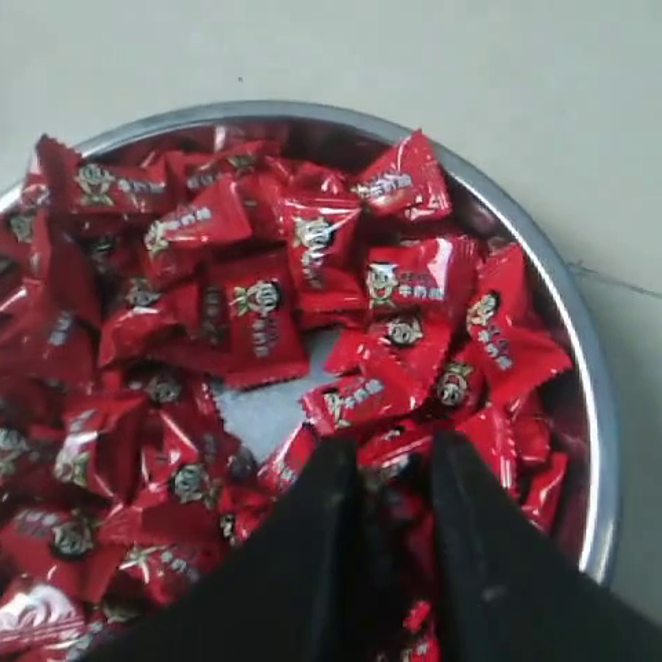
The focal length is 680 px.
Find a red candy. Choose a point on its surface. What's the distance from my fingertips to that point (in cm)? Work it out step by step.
Where the fingertips would meet: at (394, 482), depth ≈ 12.0 cm
Red candy: at (520, 357), depth ≈ 20.0 cm
Forward = object depth − fingertip depth = 20.0 − 12.0 = 8.0 cm
Right of the fingertips ≈ 3.7 cm
Down from the fingertips ≈ -1.5 cm
Straight-line distance = √(forward² + right² + down²) = √(8.0² + 3.7² + (-1.5)²) = 8.9 cm
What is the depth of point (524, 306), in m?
0.201
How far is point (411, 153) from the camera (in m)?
0.220
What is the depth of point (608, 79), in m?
0.270
